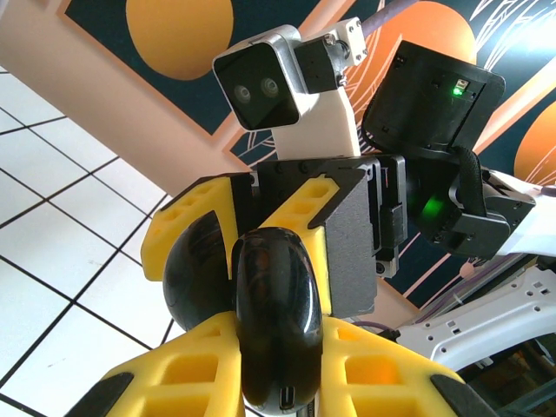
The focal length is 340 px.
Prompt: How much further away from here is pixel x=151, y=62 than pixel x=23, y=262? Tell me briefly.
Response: by 262 millimeters

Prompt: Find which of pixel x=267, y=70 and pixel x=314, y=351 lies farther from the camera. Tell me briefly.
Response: Farther: pixel x=267, y=70

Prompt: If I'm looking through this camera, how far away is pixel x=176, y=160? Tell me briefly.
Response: The depth is 653 millimeters.

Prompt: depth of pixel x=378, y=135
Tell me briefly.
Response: 222 millimeters.

